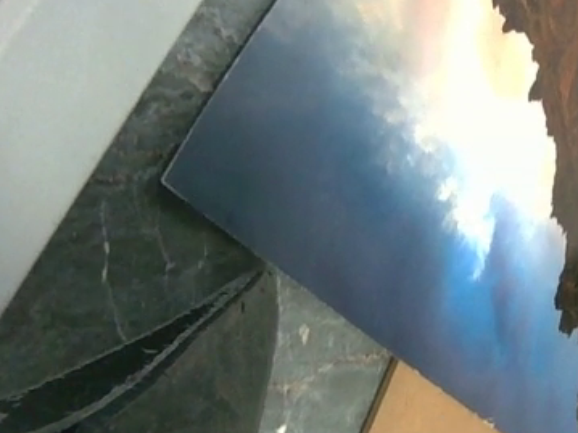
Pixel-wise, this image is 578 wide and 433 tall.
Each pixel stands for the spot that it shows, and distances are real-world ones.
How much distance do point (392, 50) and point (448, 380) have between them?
110 millimetres

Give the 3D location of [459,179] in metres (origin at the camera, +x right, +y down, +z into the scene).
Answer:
(0.049, -0.011, 0.197)

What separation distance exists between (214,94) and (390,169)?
0.056 meters

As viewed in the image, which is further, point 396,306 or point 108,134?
point 396,306

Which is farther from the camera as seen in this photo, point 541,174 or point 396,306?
point 541,174

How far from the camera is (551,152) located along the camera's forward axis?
23.3 cm

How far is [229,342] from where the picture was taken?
0.403 feet

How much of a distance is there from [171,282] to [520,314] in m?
0.149

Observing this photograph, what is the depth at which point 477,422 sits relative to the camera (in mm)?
241

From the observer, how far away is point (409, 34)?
0.168 m

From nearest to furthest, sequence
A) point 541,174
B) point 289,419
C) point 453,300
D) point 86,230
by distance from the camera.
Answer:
point 86,230 < point 289,419 < point 453,300 < point 541,174

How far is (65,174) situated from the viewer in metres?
0.096

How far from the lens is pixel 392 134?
173 millimetres

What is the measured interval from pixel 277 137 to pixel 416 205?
0.055 m

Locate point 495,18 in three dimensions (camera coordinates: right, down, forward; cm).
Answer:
(5.8, -5.7, 19.0)

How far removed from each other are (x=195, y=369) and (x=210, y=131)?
0.048 meters

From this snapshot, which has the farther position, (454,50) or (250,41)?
(454,50)

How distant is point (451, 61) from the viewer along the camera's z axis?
18.2cm

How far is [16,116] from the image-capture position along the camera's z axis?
90mm

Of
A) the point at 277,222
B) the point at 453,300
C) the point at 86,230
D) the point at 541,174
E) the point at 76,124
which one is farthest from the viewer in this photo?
the point at 541,174

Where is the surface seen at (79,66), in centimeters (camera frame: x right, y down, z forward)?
(-2.5, -1.9, 9.4)

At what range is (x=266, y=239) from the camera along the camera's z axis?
152mm

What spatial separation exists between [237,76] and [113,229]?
0.118 ft
